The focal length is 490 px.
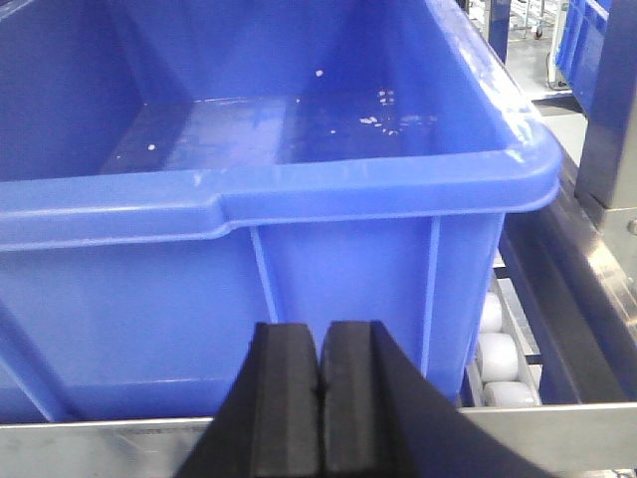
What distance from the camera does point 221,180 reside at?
172mm

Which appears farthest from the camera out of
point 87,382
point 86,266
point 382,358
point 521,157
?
point 87,382

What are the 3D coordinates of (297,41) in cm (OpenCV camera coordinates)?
(-2.5, -21.7, 58.9)

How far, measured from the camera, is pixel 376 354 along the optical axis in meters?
0.10

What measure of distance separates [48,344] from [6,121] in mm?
231

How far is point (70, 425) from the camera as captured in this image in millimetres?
260

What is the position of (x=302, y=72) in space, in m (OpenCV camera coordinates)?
(-0.020, -0.186, 0.610)

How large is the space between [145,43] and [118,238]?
0.49 metres

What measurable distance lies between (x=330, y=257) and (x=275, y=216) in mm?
37

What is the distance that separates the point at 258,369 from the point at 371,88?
56.3cm

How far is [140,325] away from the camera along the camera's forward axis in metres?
0.22

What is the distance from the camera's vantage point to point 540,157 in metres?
0.17

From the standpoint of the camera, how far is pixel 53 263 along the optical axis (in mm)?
197

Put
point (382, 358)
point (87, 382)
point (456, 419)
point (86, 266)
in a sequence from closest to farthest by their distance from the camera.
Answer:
point (456, 419), point (382, 358), point (86, 266), point (87, 382)

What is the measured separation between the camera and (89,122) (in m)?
0.50

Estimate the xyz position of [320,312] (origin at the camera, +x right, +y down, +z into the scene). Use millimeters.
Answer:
(1, 40, 220)

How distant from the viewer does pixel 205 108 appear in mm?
612

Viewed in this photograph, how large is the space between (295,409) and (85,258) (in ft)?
0.47

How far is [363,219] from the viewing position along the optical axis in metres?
0.18

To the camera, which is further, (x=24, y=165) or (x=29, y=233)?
(x=24, y=165)

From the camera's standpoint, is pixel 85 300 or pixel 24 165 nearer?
pixel 85 300

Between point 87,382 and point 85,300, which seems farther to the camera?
point 87,382

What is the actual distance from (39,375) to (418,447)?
0.24 metres
